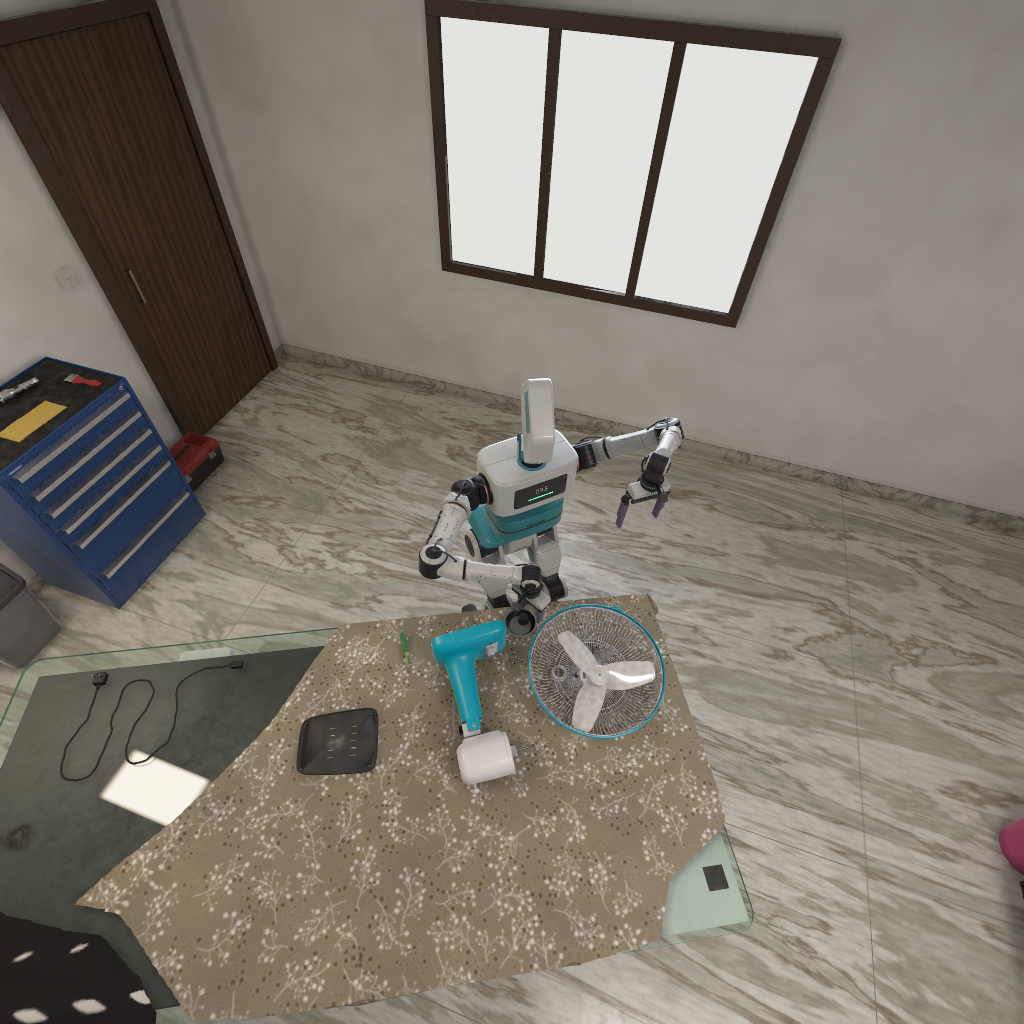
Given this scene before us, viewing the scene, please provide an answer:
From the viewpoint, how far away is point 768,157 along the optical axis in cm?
250.1

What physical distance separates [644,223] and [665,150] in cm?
31.9

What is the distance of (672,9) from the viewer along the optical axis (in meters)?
2.263

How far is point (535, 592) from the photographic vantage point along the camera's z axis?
5.795ft

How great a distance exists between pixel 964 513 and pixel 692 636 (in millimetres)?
2041

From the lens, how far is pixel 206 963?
1.418 meters

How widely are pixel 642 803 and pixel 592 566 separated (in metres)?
1.579

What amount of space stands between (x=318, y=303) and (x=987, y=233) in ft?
12.184

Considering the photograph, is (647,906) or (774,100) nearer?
(647,906)

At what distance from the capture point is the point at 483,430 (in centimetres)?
387.3

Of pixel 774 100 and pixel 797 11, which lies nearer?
pixel 797 11

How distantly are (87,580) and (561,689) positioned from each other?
2364 millimetres

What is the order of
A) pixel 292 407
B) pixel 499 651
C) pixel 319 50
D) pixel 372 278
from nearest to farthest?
1. pixel 499 651
2. pixel 319 50
3. pixel 372 278
4. pixel 292 407

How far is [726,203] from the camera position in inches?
105.58

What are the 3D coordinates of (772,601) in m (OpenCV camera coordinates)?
(1.404, 0.482, 3.051)

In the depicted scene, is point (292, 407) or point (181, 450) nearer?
point (181, 450)

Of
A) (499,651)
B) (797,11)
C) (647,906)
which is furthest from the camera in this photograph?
(797,11)

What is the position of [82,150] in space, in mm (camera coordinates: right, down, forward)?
(-1955, -1646, 2577)

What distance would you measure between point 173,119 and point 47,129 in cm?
71.3

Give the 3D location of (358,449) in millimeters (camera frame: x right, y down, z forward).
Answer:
(-1007, -410, 3715)

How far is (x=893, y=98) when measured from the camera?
7.363 feet

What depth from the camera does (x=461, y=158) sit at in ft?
9.573

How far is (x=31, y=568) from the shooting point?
9.419 ft
